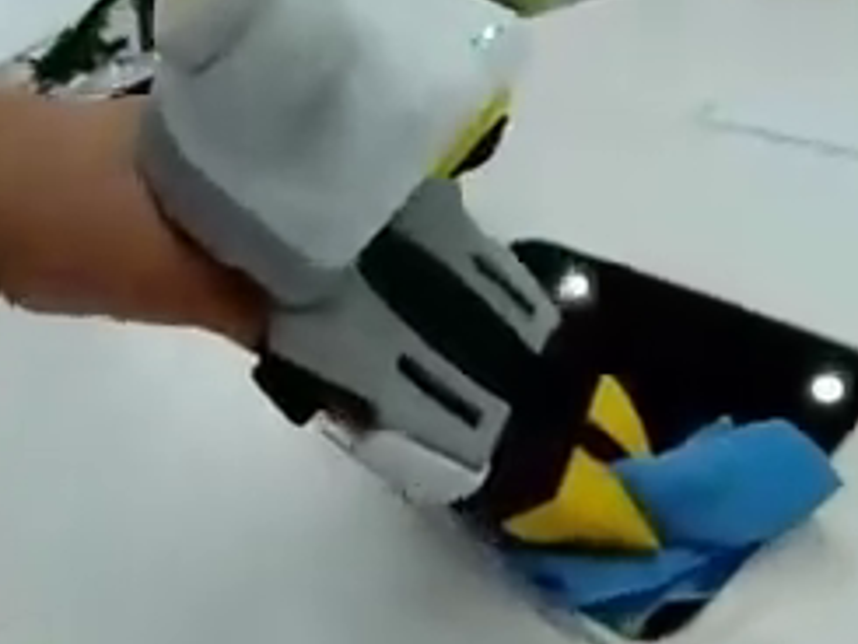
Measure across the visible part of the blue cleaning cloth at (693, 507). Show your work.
Actual size ≈ 8.7 cm
Endpoints: (565, 604), (797, 429)
Size in pixels = √((797 - 565)² + (604 - 429)²) = 291 px
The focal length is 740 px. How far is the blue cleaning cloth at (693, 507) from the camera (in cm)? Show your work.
Distance from the camera = focal length · actual size / size in pixels = 740 · 8.7 / 291 = 22.1 cm
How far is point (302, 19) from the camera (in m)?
0.115
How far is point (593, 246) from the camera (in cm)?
39.8
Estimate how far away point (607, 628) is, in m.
0.211
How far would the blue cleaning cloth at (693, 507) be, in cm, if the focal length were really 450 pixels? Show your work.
Distance from the camera = focal length · actual size / size in pixels = 450 · 8.7 / 291 = 13.5 cm
